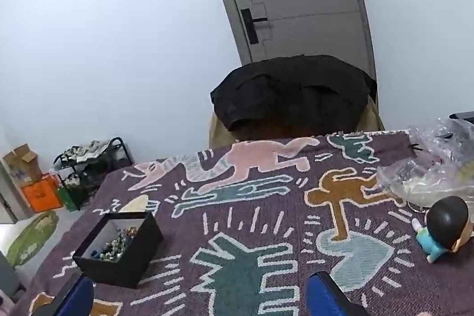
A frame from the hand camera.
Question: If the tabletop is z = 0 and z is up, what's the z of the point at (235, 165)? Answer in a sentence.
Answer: It's 0.0 inches up.

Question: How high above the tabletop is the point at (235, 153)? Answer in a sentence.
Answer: It's 0.7 inches up.

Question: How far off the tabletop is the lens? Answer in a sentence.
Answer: It's 11.4 inches up.

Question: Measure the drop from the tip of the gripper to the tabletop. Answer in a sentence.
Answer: The drop is 7.6 inches.

